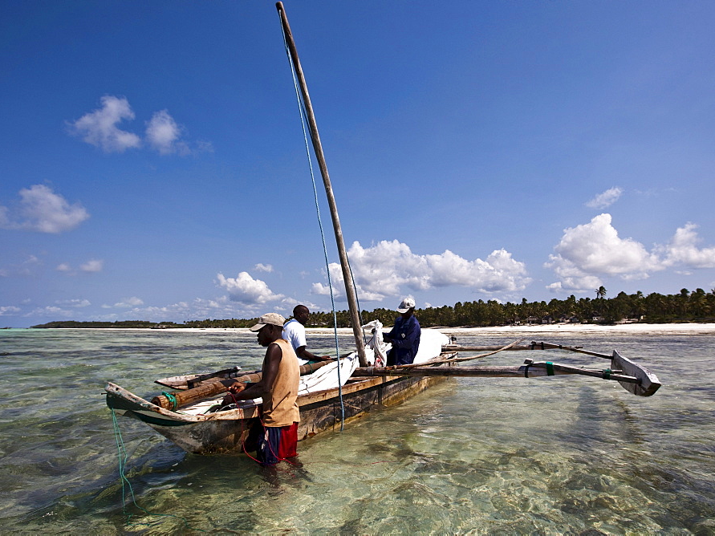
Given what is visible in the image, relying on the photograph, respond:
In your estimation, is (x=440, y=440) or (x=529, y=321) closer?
(x=440, y=440)

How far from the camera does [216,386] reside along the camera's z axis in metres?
7.59

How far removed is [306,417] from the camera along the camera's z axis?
705cm

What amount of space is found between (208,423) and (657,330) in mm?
50474

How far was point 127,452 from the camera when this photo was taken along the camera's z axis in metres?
7.44

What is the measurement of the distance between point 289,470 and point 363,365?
3670 mm

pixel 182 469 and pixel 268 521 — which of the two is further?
pixel 182 469

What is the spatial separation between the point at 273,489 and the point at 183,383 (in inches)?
157

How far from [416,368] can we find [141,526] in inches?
223

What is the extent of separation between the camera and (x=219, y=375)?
9231 millimetres

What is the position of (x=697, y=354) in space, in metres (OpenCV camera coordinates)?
(19.91, 5.08, 22.23)

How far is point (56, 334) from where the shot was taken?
8193cm

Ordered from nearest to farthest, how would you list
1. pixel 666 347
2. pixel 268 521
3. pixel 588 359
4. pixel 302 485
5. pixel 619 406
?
pixel 268 521, pixel 302 485, pixel 619 406, pixel 588 359, pixel 666 347

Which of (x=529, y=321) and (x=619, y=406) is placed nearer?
(x=619, y=406)

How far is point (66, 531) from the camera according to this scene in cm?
460

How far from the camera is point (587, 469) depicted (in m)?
6.10

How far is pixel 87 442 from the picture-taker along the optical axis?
8109 mm

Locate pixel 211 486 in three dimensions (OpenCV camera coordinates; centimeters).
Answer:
(-206, 310, 563)

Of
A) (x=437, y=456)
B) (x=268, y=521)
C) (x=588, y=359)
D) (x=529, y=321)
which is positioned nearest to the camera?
(x=268, y=521)

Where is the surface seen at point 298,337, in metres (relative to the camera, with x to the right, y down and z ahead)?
(-1.27, 1.52, 8.57)

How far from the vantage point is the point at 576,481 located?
5.66 meters

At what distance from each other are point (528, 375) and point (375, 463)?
349 cm

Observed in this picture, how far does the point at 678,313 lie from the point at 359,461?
2728 inches
